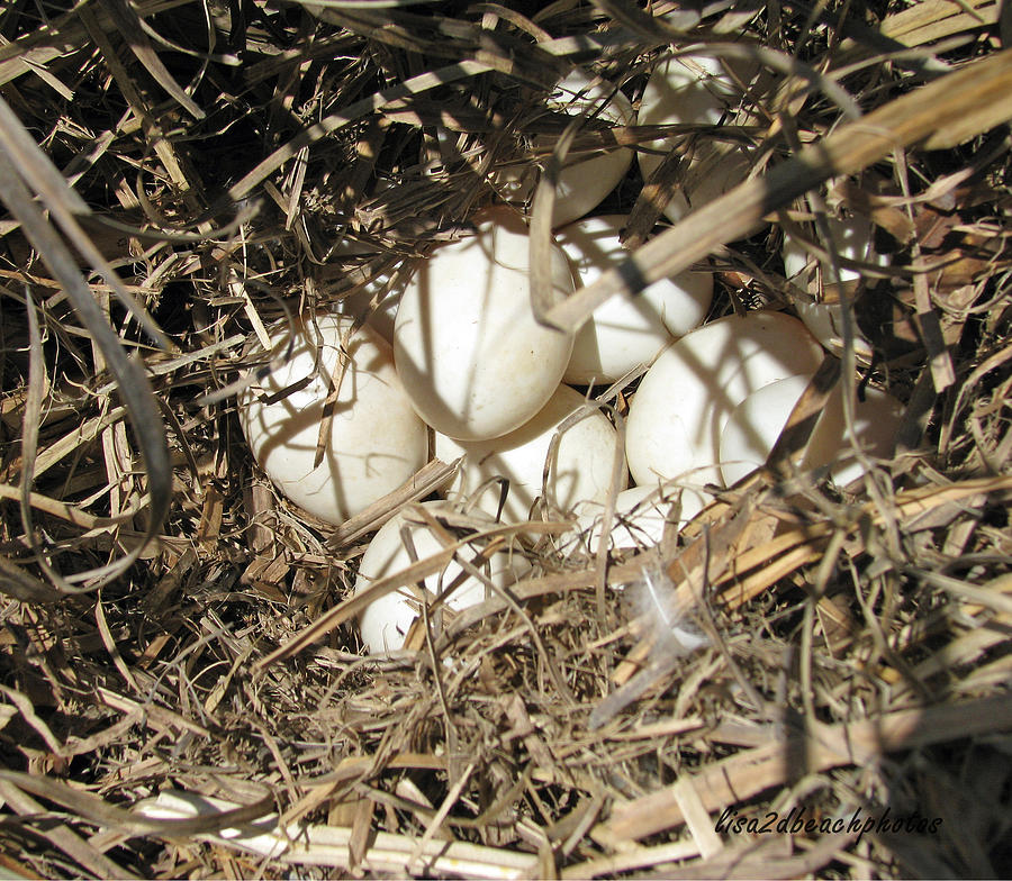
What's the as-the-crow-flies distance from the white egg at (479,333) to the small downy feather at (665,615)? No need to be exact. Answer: around 9 cm
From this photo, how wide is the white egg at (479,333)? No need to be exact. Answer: around 5 cm
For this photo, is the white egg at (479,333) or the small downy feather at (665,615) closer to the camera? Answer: the small downy feather
